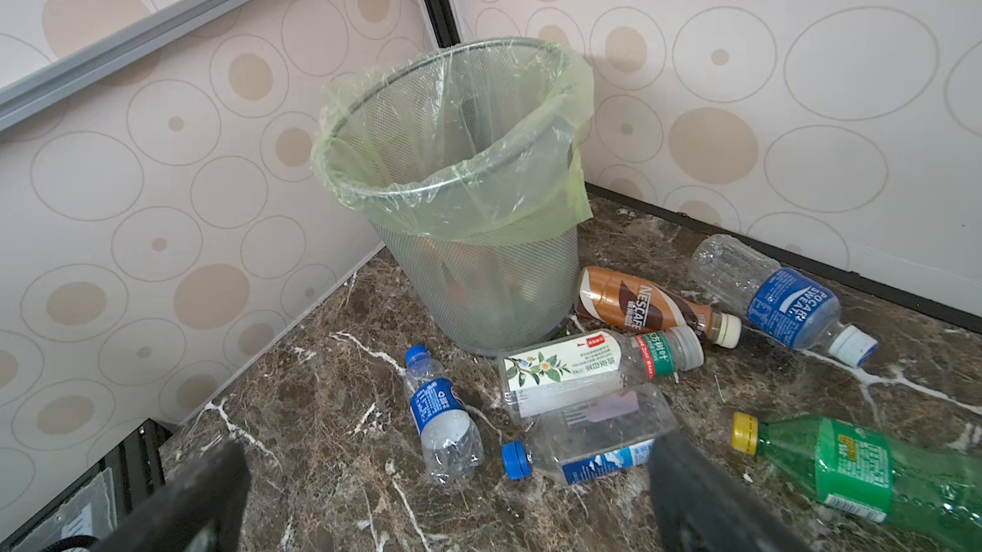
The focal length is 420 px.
**Question:** Suppose the lens is sharp at the distance of the brown bottle at (628, 301). Is the green bottle at (940, 479) blurry from being in front of the focus or behind the focus?
**Answer:** in front of the focus

**Question:** Sliding the green bottle at (940, 479) straight sideways out of the frame, which way is the longer trip, left or right?
**Answer:** left

**Question:** By the rule that equal-sized things look smaller with distance, which of two equal-sized objects at these positions would seem smallest, the green bottle at (940, 479) or the brown bottle at (628, 301)?
**Answer:** the brown bottle

**Question:** If the green bottle at (940, 479) were pulled directly toward the brown bottle at (628, 301), would it move to the left or right in the image?
**Answer:** left

